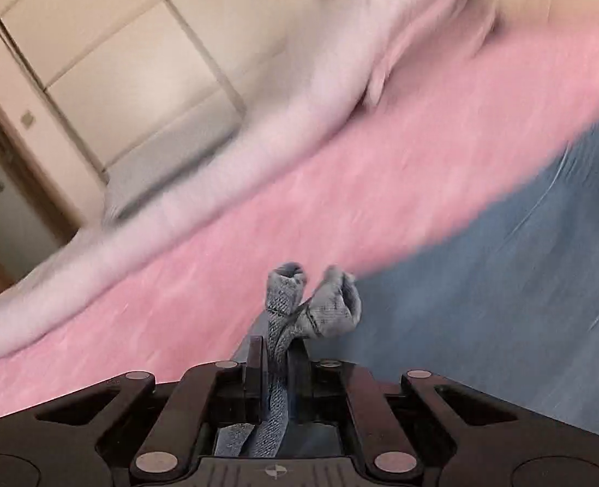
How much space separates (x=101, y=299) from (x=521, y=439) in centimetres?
98.1

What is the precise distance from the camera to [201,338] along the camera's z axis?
489mm

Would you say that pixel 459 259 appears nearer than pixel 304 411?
No

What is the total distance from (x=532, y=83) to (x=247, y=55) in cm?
178.0

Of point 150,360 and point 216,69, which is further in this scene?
point 216,69

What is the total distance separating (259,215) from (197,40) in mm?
1642

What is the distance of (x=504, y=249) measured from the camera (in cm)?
26.8

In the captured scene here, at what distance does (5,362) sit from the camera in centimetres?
96.6

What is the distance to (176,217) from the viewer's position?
0.842m

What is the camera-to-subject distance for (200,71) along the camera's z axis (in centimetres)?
197.3

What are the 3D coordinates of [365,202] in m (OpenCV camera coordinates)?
(0.088, -0.055, 0.533)

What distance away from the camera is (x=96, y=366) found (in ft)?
1.968

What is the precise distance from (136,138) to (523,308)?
217.1cm

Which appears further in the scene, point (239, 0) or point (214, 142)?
point (239, 0)

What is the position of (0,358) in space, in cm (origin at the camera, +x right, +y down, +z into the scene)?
(-92.6, 36.2, 96.8)

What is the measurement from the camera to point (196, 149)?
911mm

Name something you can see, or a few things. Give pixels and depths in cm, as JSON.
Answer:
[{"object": "cream wardrobe", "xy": [124, 32], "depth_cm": 181.7}]

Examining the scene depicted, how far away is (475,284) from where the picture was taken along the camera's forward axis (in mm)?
266
